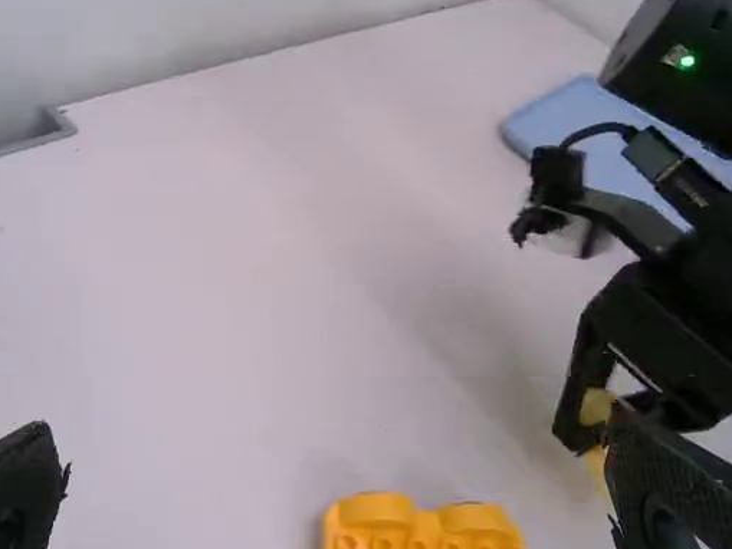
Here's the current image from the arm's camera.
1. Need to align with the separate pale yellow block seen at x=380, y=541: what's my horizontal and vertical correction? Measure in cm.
Right: 2.1cm and down: 14.5cm
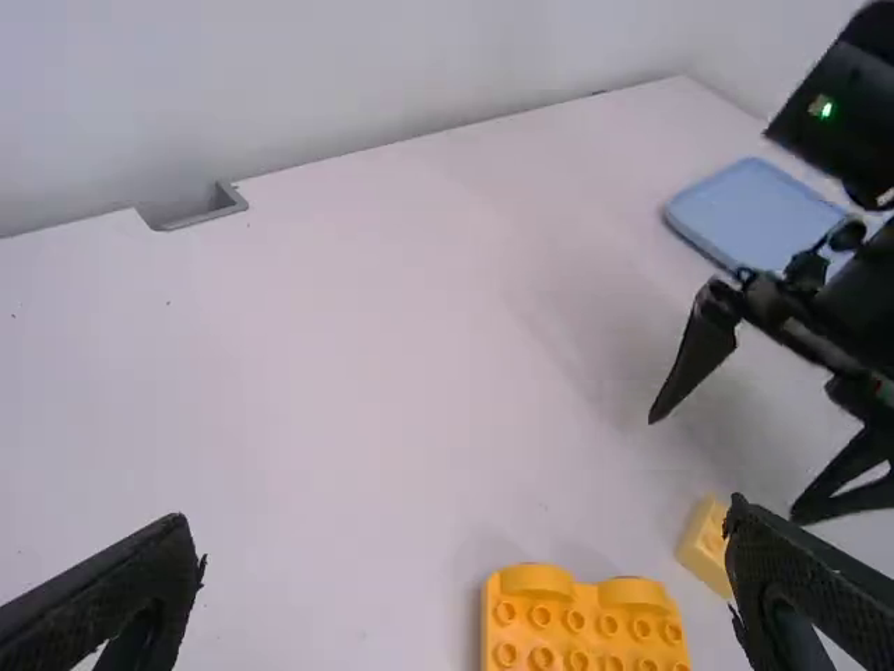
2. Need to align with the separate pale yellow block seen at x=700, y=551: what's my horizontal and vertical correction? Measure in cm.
Right: 12.5cm and down: 15.0cm
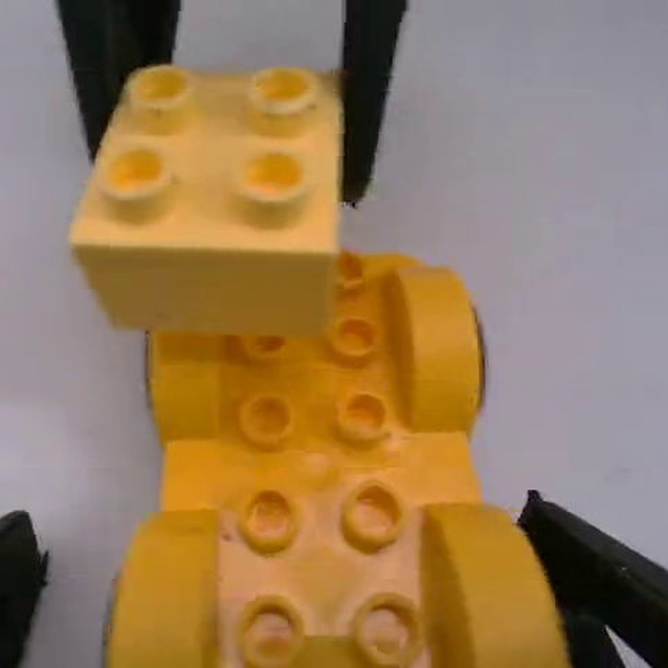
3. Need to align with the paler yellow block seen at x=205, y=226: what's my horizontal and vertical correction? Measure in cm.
Left: 0.9cm and up: 5.6cm
